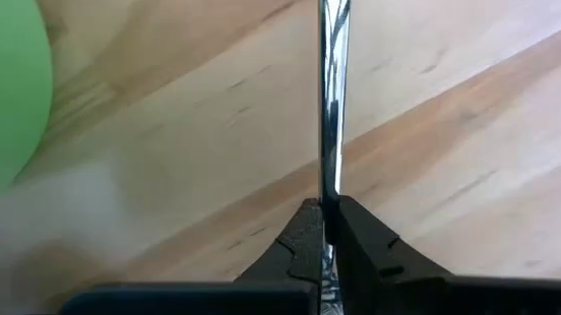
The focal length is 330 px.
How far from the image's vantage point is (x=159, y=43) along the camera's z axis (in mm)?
92

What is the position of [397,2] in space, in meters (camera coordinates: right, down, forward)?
(0.033, -0.044, 0.091)

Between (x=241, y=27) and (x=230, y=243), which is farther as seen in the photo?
(x=230, y=243)

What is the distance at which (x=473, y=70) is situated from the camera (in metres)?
0.098

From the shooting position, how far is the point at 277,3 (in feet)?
0.295

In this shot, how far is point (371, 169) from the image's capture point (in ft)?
0.349

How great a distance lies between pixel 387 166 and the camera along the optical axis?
106 millimetres

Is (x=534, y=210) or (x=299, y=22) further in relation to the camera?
(x=534, y=210)

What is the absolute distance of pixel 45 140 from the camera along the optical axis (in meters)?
0.098

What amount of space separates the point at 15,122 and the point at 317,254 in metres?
0.076

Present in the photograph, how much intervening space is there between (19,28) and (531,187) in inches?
6.19

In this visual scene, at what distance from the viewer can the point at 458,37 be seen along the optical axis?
0.095m

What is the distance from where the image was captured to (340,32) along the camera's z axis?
9.1 cm

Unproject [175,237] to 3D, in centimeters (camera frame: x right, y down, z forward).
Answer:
(-3.5, 2.6, 11.0)

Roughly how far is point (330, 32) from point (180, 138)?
5.4 centimetres

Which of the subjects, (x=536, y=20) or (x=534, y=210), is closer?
(x=536, y=20)

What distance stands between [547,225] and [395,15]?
96mm

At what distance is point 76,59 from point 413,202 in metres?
0.112

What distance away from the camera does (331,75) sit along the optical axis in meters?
0.094

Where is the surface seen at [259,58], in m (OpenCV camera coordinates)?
(-0.006, -0.028, 0.094)

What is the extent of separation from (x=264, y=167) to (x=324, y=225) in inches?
1.09
